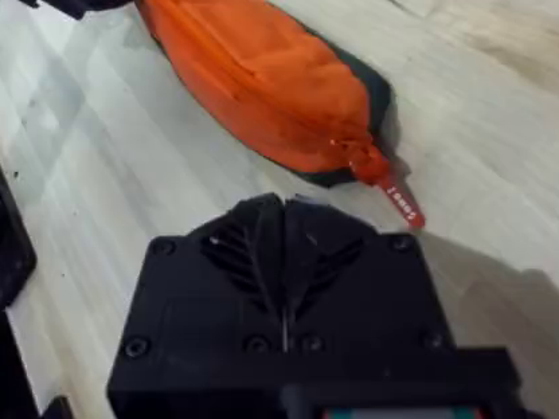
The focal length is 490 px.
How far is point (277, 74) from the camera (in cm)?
25.2
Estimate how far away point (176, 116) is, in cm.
40.6
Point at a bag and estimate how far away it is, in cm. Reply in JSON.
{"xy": [288, 90], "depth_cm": 24.8}
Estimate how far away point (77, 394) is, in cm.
41.3
